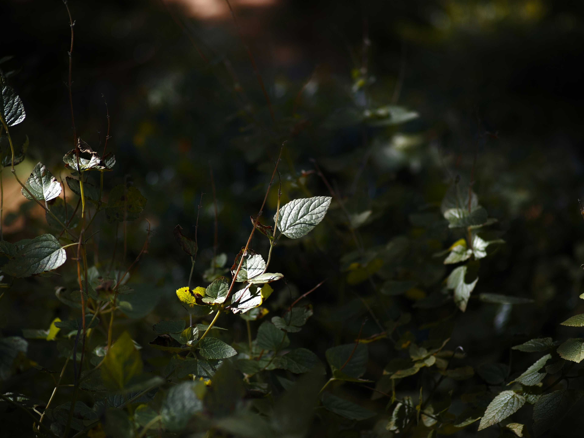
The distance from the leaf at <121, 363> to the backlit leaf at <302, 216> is 23 centimeters.
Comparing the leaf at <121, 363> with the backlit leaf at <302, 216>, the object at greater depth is the backlit leaf.
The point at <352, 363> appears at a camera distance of 61 centimeters.
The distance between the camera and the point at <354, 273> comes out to 74 centimeters.
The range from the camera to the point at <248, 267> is 55 centimeters.
